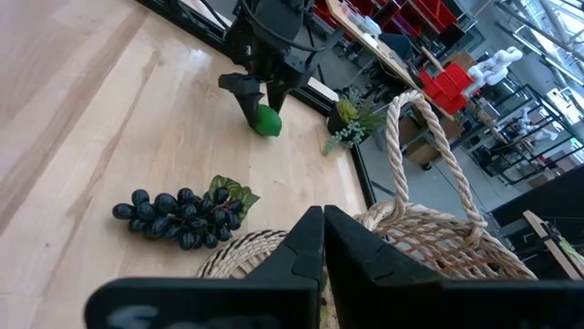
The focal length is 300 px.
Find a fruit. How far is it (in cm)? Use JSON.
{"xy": [122, 210], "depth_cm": 29.0}
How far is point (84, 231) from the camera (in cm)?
27.8
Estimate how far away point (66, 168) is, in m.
0.300
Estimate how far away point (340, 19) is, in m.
2.280
